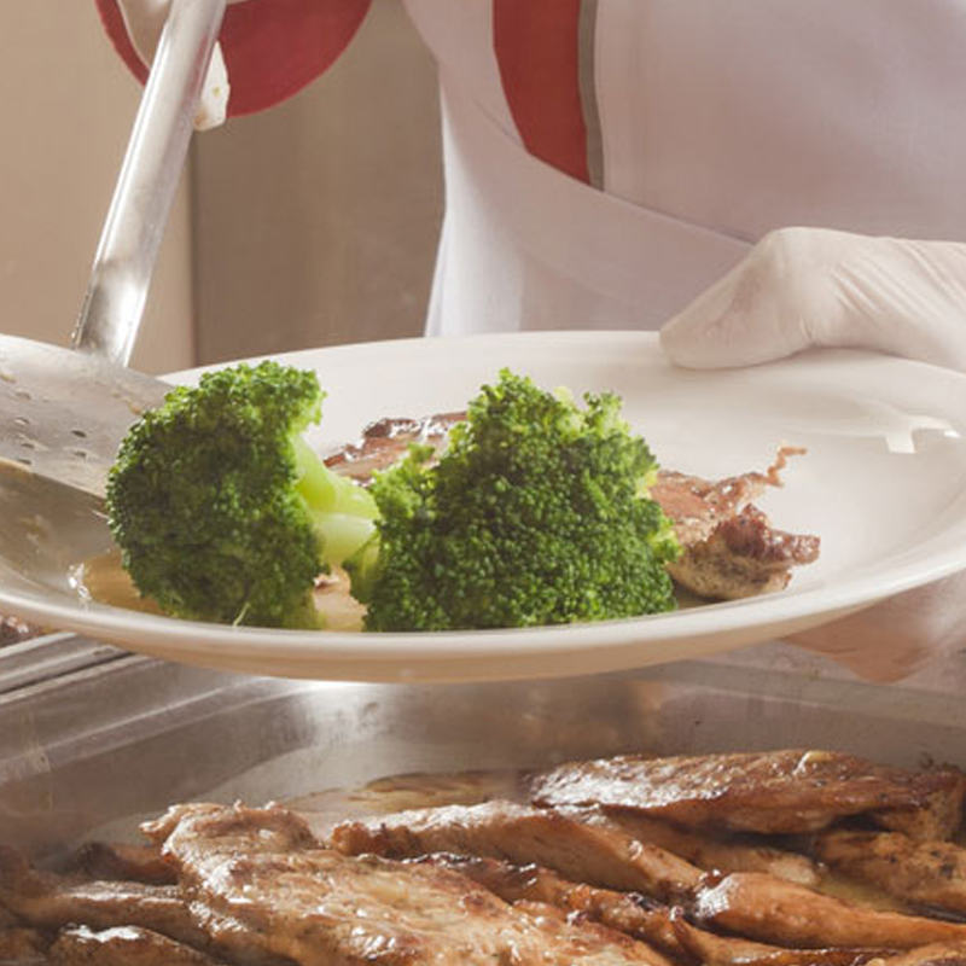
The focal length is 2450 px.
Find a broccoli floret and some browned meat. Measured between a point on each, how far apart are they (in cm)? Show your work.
Broccoli floret: pixel (518, 519), depth ≈ 58.4 cm
Browned meat: pixel (688, 500), depth ≈ 65.0 cm
Difference in the image plane ≈ 4.6 cm
Depth difference = 65.0 − 58.4 = 6.6 cm
Distance = √(difference in the image plane² + depth difference²) = √(4.6² + 6.6²) = 8.0 cm
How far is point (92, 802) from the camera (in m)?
0.726
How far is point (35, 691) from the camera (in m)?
0.725
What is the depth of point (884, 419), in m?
0.652
